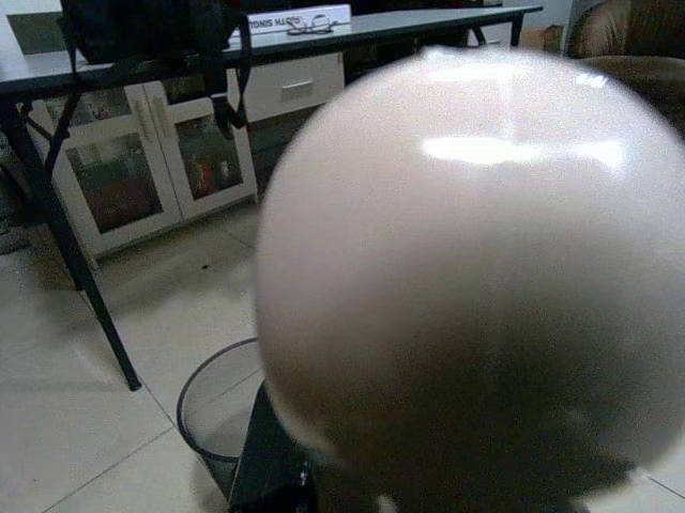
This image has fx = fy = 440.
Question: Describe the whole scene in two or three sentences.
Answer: A large, shiny, pale rounded object fills much of the view close to the camera. Behind it are a dark-legged table with a black bag and a pair of glasses on it, and white cabinets with glass-paneled doors. A round mesh bin stands on the light tiled floor, and part of a brown seat shows at the upper right.

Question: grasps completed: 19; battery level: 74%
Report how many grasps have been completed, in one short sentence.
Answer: 19 grasps have been completed.

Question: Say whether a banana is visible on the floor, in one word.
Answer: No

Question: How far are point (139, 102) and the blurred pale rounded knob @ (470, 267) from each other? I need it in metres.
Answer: around 1.470 meters

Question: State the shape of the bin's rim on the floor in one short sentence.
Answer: The bin's rim is circular.

